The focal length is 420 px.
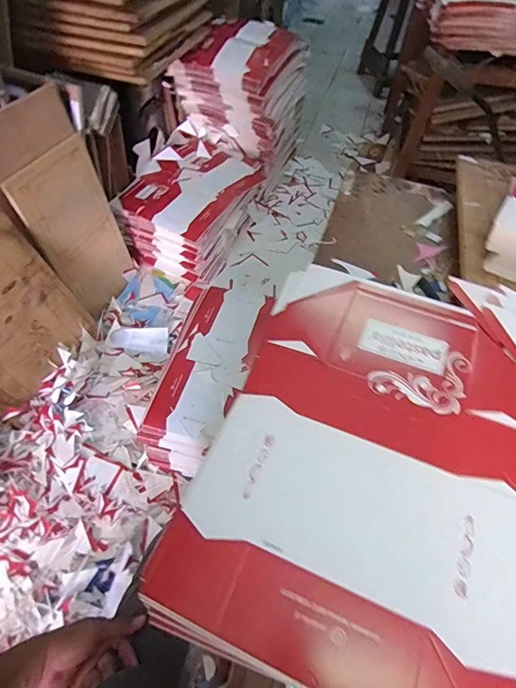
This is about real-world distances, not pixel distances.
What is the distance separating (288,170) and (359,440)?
80.31 inches

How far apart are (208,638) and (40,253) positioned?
1.28 metres

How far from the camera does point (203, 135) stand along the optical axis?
71.01 inches

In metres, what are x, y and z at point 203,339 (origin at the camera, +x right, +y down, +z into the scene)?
(-0.162, -0.015, 1.241)

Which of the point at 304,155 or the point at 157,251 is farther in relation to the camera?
the point at 304,155

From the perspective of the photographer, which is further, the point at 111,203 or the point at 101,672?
the point at 111,203

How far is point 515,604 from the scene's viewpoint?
0.31 meters

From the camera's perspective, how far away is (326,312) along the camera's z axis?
0.48 meters

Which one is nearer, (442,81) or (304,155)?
(442,81)

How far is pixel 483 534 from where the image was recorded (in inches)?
13.22

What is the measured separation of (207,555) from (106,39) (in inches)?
57.98

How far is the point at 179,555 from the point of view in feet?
1.11

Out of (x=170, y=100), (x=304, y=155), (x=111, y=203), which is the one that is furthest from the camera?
(x=304, y=155)

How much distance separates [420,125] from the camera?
1.76 metres

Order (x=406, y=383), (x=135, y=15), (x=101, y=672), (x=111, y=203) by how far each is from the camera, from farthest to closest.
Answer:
(x=111, y=203) > (x=135, y=15) > (x=101, y=672) > (x=406, y=383)

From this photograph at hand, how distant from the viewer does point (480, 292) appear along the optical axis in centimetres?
50.0

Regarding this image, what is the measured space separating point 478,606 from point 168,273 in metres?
1.54

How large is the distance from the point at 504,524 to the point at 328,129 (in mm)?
2627

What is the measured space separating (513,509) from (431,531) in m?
0.07

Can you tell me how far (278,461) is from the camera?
0.38 metres

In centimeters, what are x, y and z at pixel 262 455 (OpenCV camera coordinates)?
(0.4, 10.2, 38.0)

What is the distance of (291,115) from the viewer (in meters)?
1.89

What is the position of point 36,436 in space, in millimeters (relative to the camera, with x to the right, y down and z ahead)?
(-640, 266, 1202)
